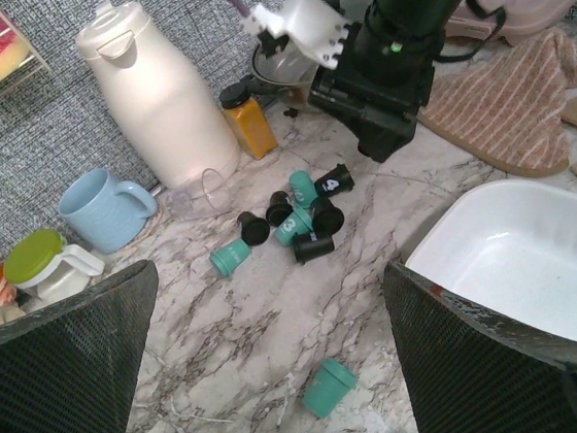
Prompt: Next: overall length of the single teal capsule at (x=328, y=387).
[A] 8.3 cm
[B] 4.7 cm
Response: B

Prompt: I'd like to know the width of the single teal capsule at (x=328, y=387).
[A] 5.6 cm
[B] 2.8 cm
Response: B

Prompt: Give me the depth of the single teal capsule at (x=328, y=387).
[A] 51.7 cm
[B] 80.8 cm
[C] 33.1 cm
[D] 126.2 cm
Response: C

